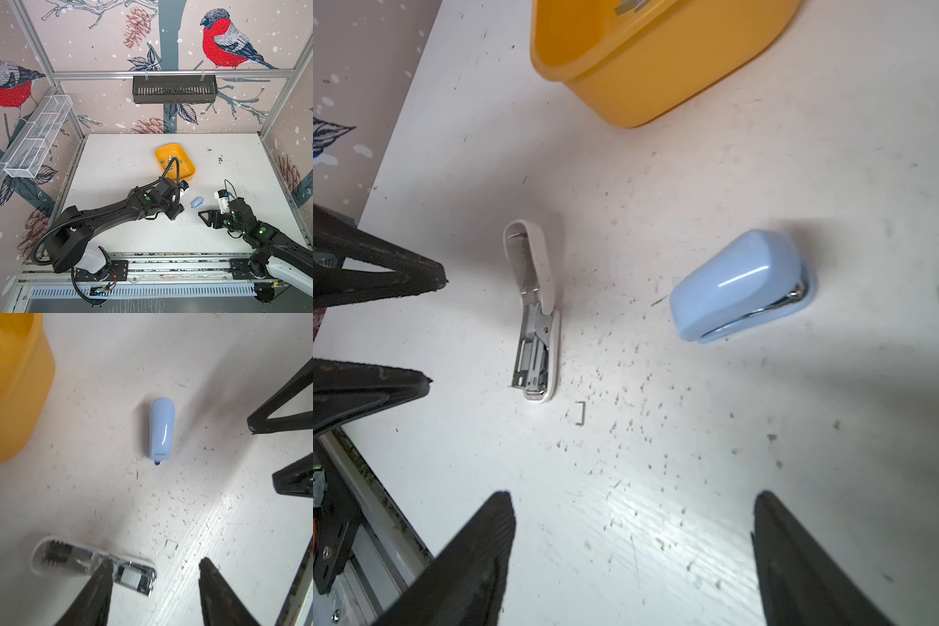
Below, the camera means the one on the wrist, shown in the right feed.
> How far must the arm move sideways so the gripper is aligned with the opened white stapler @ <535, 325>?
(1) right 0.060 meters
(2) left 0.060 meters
(2) left 0.060 meters
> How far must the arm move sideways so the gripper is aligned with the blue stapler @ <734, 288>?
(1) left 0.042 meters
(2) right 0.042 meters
(2) right 0.042 meters
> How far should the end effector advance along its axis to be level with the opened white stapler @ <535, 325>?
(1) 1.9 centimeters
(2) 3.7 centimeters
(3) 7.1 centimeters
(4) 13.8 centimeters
(4) 13.8 centimeters
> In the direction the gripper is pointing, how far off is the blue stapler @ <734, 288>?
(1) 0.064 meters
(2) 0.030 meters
(1) 0.064 meters
